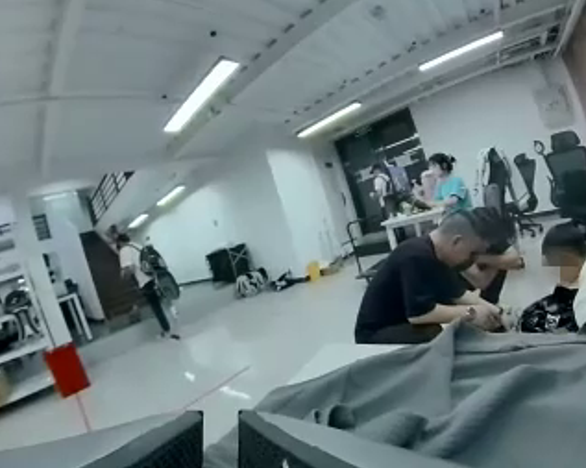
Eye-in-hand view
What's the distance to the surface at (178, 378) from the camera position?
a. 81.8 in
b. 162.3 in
a.
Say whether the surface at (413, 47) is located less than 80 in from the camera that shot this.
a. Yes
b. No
b.
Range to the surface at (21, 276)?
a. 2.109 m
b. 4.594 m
a.
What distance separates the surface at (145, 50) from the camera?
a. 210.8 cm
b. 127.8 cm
a.
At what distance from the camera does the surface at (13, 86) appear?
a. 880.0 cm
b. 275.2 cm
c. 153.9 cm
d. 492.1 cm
c.
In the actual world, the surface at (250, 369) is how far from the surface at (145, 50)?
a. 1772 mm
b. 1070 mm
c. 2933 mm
c.
